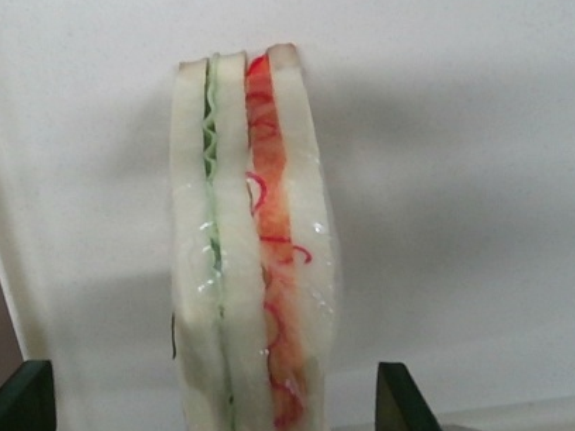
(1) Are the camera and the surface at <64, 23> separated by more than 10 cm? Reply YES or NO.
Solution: YES
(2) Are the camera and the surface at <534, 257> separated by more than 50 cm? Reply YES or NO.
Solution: NO
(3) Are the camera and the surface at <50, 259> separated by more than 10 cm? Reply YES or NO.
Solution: YES
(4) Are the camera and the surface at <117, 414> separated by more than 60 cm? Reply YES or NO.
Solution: NO
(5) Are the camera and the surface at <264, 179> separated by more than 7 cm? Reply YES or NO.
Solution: YES
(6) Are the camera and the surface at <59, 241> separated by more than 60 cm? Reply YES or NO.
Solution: NO
